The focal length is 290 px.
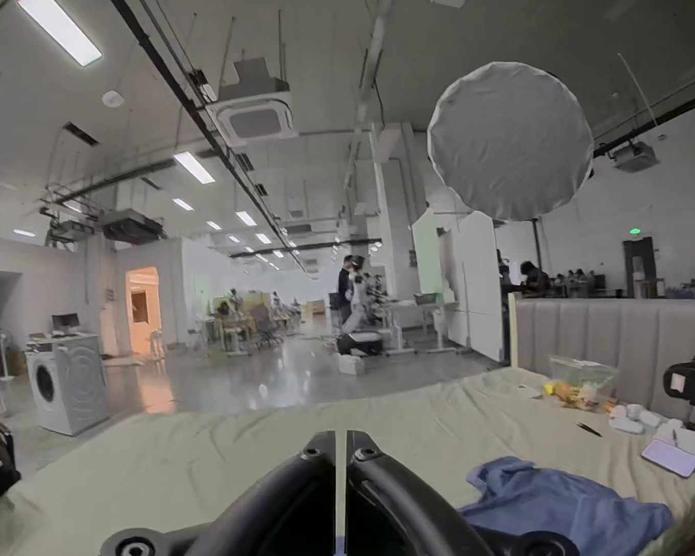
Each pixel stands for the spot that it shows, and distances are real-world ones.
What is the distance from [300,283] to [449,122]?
6.784 meters

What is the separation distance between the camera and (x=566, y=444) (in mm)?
541

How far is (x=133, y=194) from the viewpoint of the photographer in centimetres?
604.0

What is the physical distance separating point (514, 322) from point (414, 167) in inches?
235.71

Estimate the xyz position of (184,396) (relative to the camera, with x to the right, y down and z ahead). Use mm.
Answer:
(-1934, 1366, 2894)

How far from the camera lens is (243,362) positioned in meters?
4.603

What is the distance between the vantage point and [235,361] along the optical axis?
15.639 ft

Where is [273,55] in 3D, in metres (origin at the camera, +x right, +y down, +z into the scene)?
(-1.231, -3.902, 4.008)

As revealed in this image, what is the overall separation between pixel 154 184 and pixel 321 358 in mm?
6355

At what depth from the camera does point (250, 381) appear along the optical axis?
3.427m

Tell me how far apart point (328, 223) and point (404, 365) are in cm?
564.7

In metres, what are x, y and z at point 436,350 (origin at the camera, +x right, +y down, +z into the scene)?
(1.292, 1.037, 3.999)

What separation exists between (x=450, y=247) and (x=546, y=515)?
161.47 inches

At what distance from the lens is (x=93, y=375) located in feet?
6.017

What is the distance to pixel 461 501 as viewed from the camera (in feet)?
1.478

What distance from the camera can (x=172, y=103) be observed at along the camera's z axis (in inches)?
172.14

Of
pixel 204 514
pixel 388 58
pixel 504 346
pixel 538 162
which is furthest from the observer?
pixel 388 58

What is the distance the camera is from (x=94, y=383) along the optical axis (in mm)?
1822

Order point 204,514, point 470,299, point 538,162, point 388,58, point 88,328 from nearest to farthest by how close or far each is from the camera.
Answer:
point 204,514 < point 538,162 < point 470,299 < point 388,58 < point 88,328

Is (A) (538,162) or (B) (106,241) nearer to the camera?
(A) (538,162)

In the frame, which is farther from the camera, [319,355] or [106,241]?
[106,241]

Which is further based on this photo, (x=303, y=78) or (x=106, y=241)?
(x=106, y=241)

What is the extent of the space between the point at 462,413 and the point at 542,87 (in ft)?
4.541
